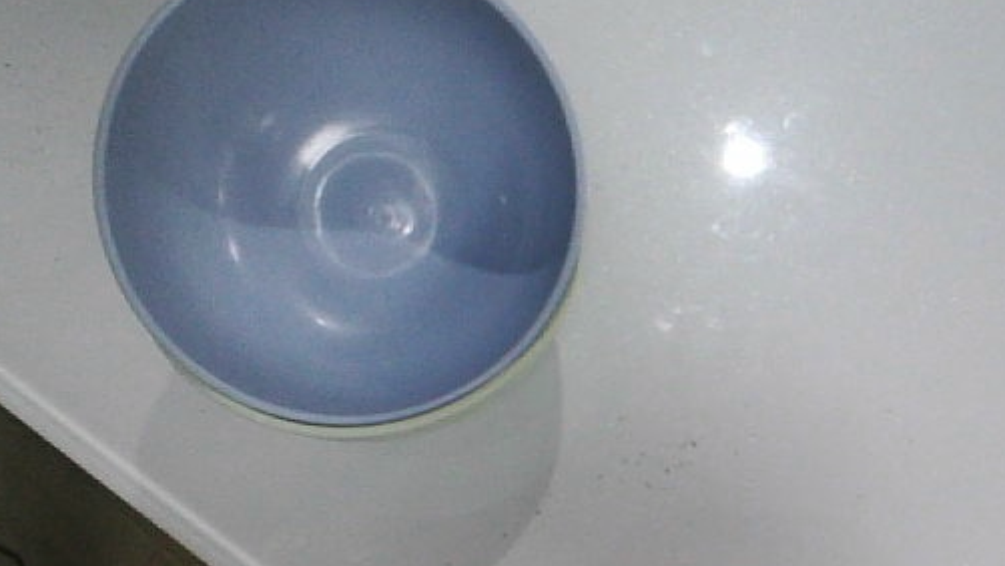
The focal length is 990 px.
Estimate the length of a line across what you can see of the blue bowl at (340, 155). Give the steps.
Actual size ≈ 13.1 cm
Edges: (97, 200), (578, 200)
Size in pixels = 578 − 97 = 481 px
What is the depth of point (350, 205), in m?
0.332
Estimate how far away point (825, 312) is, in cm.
35.0
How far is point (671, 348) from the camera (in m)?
0.345
